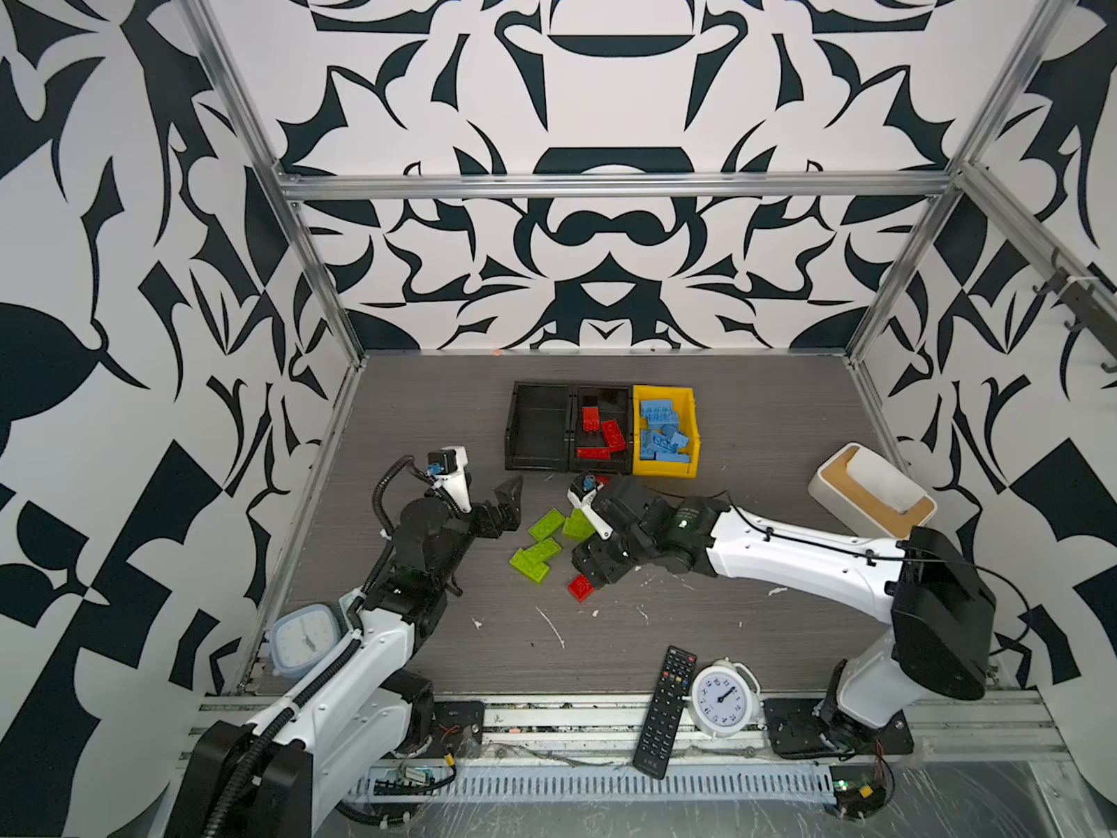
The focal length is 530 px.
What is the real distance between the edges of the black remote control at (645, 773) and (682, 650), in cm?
17.1
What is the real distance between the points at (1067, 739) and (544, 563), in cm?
79.7
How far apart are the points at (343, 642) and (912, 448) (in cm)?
109.8
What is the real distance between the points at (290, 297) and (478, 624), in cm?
72.4
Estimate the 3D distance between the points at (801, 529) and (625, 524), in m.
0.202
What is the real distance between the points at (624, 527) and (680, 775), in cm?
37.3
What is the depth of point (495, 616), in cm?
85.8
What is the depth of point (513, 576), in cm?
90.2
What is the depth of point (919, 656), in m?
0.457
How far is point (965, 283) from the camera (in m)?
0.938
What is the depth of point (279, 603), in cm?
88.9
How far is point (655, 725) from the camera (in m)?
0.744
